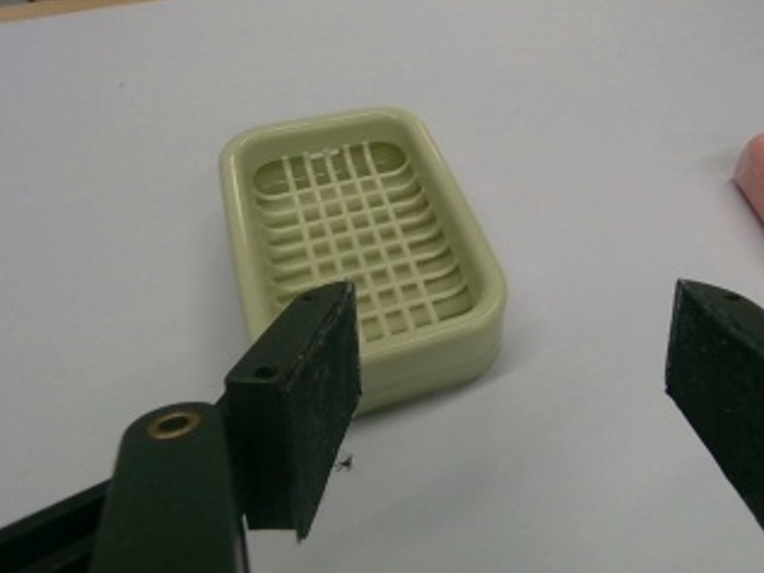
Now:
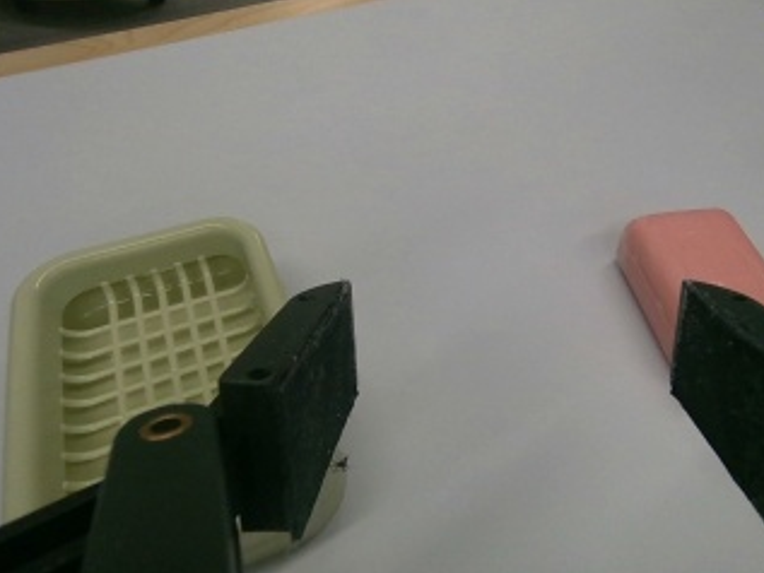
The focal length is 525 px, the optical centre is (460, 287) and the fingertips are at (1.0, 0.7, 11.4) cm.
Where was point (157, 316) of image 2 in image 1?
[330, 188]
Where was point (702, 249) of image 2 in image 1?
out of view
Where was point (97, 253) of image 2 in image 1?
[280, 129]
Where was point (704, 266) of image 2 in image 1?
out of view
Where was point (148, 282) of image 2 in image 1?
[319, 160]
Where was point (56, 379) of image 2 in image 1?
[259, 227]
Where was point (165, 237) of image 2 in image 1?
[337, 119]
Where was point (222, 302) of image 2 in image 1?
[385, 181]
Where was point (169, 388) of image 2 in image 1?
[349, 246]
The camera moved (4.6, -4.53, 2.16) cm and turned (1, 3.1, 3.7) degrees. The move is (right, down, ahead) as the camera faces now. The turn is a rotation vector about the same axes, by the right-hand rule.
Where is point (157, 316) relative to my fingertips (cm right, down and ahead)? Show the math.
Same point in image 1: (330, 188)
Lens distortion: small
Without the rotation = (330, 188) rotated by (-1, -3.1, -3.7) degrees = (294, 206)
Disparity in x = 294 − 157 = 137 px
Pixels from centre = 294 − 460 = -166 px
Depth = (focal length × move right − pixels from centre × move ahead) ÷ disparity = (525 × 4.6 − (-166) × 2.16) ÷ 137 = (2415 − (-358.56)) ÷ 137 = 2773.56 ÷ 137 = 20.2 cm
Right of the camera = (x − centre x) × depth ÷ focal length = (157 − 460) × 20.2 ÷ 525 = -11.7 cm
Down from the camera = (y − centre y) × depth ÷ focal length = (316 − 287) × 20.2 ÷ 525 = 1.1 cm
Offset = (right, down, depth) − fingertips = (-11.7, 1.1, 20.2) − (1.0, 0.7, 11.4) = (-12.7, 0.4, 8.8) cm
Would the fingertips close on that exact spot? no
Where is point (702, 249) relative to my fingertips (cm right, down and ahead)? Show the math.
Same point in image 1: out of view, so can't triangulate
Depth ≈ 22.4 cm
Right of the camera = (x − centre x) × depth ÷ focal length = (702 − 460) × 22.4 ÷ 525 = 10.3 cm
Down from the camera = (y − centre y) × depth ÷ focal length = (249 − 287) × 22.4 ÷ 525 = -1.6 cm
Offset = (right, down, depth) − fingertips = (10.3, -1.6, 22.4) − (1.0, 0.7, 11.4) = (9.3, -2.3, 11.0) cm
Would the fingertips close on that exact spot? no
